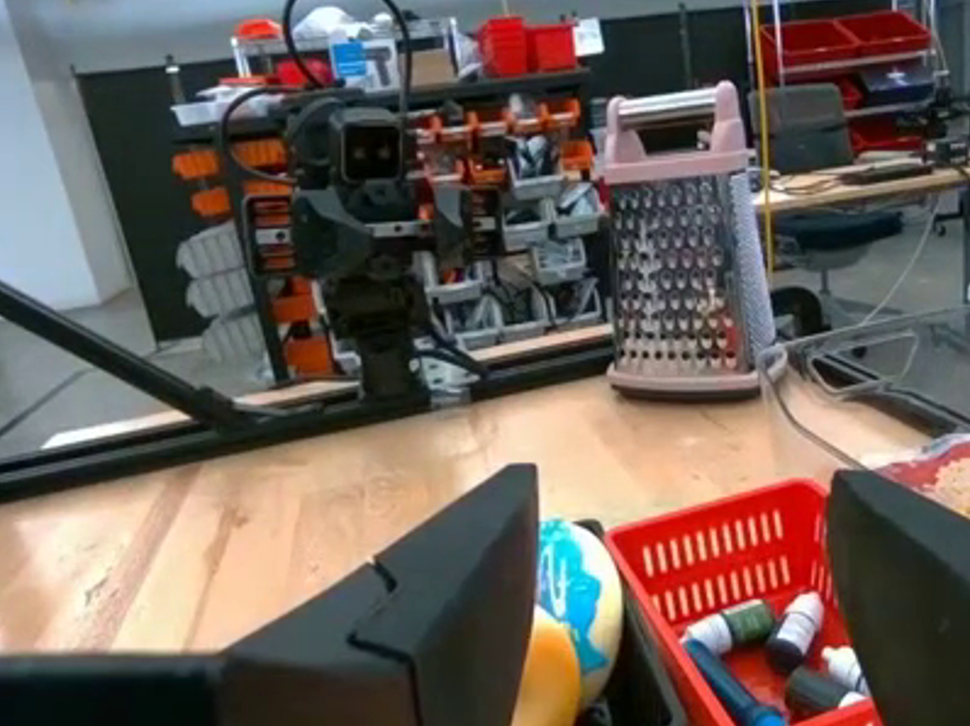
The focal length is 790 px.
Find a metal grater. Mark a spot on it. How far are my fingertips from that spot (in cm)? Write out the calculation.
Where the fingertips would meet: at (678, 494), depth ≈ 10.9 cm
Metal grater: at (693, 310), depth ≈ 66.5 cm
Ahead = object depth − fingertip depth = 66.5 − 10.9 = 55.6 cm
Right of the fingertips ≈ 6.6 cm
Down from the fingertips ≈ -6.0 cm
Straight-line distance = √(ahead² + right² + down²) = √(55.6² + 6.6² + (-6.0)²) = 56.3 cm
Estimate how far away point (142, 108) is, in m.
3.79
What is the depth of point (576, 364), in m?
0.79
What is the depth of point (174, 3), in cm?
457.1
